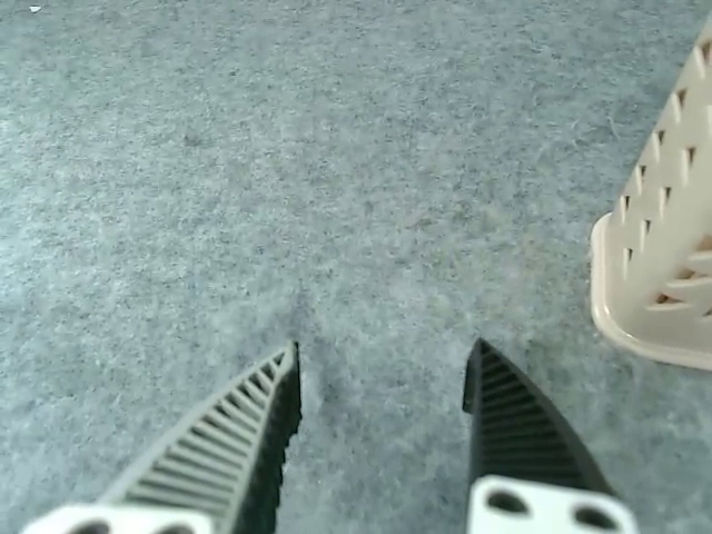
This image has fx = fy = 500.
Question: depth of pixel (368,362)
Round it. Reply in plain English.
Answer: Close to 8 in.

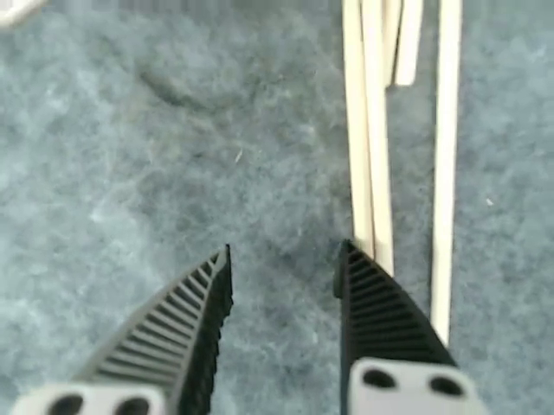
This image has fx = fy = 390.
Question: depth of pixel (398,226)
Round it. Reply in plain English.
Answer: Close to 5 in.

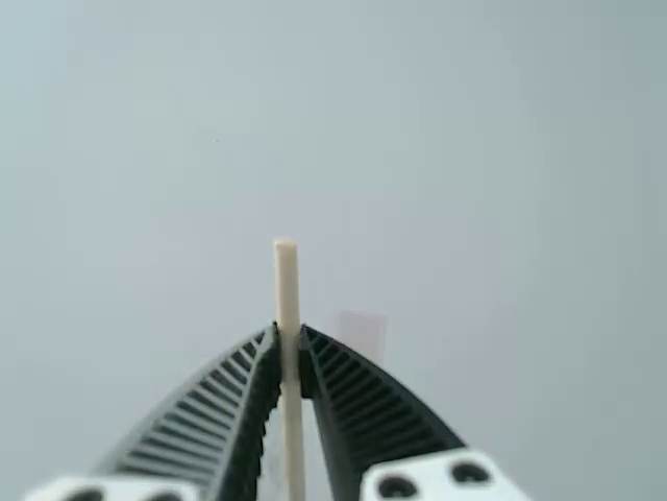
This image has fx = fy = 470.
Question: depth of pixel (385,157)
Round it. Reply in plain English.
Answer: Close to 16 in.

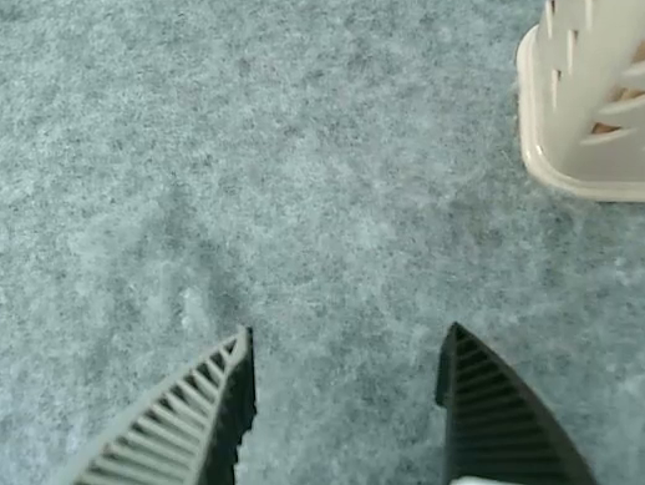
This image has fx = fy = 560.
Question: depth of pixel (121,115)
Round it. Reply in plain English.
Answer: Close to 9 in.

